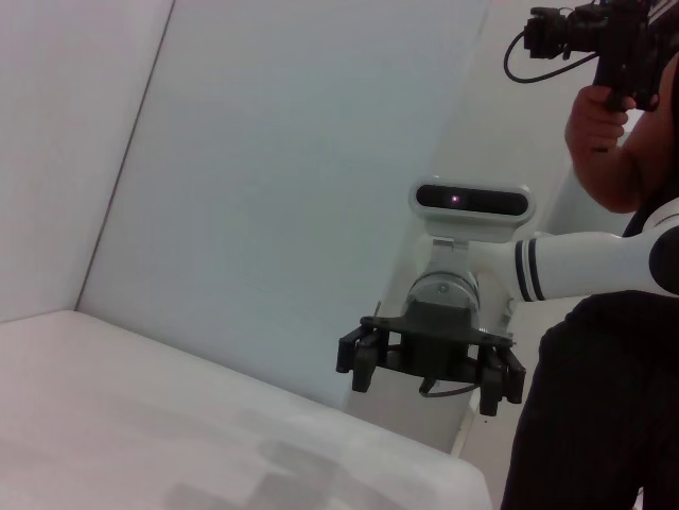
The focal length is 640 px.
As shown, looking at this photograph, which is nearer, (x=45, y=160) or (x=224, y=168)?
(x=45, y=160)

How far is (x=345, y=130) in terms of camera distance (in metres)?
0.867

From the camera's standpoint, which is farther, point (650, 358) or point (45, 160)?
point (650, 358)

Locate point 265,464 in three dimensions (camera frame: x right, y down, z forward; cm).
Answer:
(-6.4, 19.8, 62.3)

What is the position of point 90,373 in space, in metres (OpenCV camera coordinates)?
(-0.259, 0.124, 0.699)

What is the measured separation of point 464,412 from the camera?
202.7 cm

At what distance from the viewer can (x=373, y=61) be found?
0.859 meters

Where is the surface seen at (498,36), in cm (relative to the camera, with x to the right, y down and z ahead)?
(49.9, -67.0, 196.9)

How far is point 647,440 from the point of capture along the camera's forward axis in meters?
0.848

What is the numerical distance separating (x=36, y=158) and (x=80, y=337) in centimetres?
22.6

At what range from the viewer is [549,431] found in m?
0.917

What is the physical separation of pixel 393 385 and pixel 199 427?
139.9cm

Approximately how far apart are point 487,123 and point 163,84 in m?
1.315

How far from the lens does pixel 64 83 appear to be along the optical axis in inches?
27.76

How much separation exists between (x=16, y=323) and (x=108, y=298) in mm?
149

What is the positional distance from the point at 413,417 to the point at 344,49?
4.622ft

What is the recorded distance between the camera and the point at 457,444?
1972 millimetres

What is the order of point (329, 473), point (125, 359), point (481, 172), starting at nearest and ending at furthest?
point (329, 473)
point (125, 359)
point (481, 172)

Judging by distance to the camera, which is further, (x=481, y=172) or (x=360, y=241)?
(x=481, y=172)

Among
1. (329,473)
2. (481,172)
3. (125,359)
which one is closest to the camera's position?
(329,473)

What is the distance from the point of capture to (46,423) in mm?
557

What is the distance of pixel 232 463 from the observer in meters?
0.601

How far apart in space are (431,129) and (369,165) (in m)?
0.094
